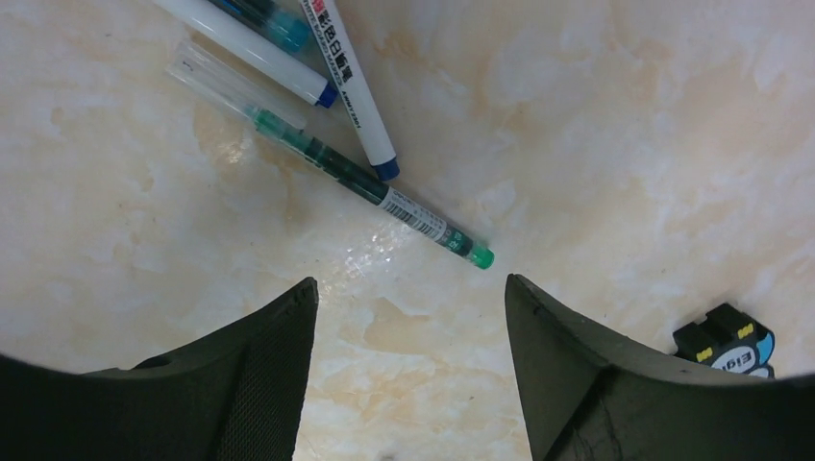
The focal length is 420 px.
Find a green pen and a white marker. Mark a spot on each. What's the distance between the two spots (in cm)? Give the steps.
Green pen: pixel (196, 67), depth ≈ 13.7 cm
White marker: pixel (346, 57), depth ≈ 13.6 cm
Gap across the image ≈ 5.0 cm
Depth gap = 13.7 - 13.6 = 0.1 cm
Distance = √(gap across the image² + depth gap²) = √(5.0² + 0.1²) = 5.0 cm
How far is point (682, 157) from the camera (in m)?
0.189
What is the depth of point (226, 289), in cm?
17.5
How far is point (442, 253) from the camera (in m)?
0.187
